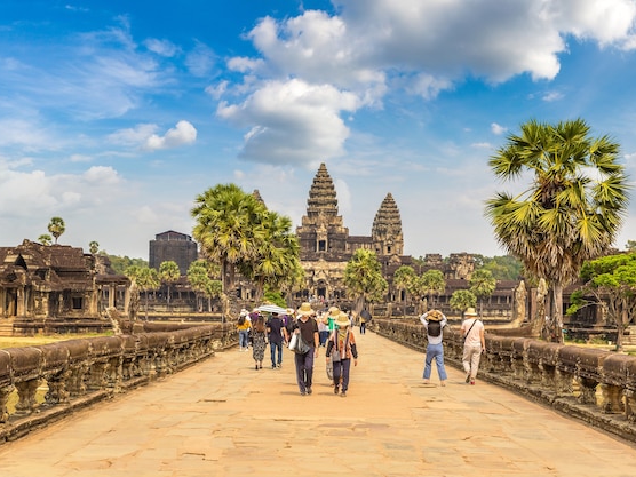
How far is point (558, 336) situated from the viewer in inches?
807

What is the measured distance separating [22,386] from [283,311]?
1446 cm

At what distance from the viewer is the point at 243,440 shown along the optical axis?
10.2 meters

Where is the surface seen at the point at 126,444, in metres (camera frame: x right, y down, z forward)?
(-2.32, 2.49, 9.91)

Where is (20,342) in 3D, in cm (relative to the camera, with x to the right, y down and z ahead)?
(-1919, 671, 5290)

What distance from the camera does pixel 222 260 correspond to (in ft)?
146

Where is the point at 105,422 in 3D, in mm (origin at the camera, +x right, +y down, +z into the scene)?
(-3037, 2637, 11739)

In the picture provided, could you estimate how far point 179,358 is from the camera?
2267 cm

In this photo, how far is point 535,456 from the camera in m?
9.41

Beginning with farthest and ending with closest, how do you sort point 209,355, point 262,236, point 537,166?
point 262,236
point 209,355
point 537,166

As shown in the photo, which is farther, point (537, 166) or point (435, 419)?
point (537, 166)

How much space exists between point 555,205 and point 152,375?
449 inches

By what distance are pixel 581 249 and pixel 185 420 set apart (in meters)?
13.3

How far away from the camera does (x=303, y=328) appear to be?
16.8 metres

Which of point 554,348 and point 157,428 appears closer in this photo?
point 157,428

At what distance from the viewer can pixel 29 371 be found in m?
10.6

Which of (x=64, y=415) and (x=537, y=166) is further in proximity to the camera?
(x=537, y=166)

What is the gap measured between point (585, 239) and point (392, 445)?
13024mm

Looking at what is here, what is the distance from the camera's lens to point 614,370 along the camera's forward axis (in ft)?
36.5

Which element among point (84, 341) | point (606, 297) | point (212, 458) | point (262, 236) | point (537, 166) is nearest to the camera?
point (212, 458)

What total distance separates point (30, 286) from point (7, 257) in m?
3.59

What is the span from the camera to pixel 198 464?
8.63 meters

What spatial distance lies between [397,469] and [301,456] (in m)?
1.19
